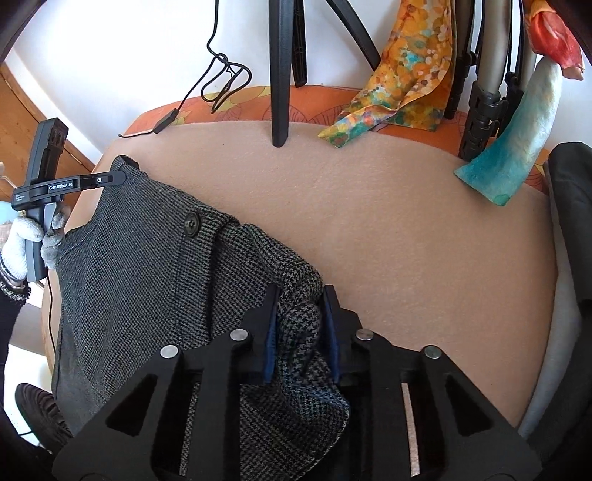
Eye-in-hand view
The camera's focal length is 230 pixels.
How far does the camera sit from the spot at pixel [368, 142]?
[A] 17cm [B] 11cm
[A] 17cm
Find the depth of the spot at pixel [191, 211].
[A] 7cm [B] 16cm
[B] 16cm
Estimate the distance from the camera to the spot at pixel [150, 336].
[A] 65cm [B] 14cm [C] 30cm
[B] 14cm
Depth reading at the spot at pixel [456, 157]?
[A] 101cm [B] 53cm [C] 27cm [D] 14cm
[D] 14cm
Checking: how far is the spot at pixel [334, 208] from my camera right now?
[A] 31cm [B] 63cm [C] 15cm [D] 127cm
[C] 15cm
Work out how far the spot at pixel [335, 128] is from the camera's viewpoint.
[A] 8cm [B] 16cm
[B] 16cm
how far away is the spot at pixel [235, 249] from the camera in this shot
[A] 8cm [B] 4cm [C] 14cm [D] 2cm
[C] 14cm
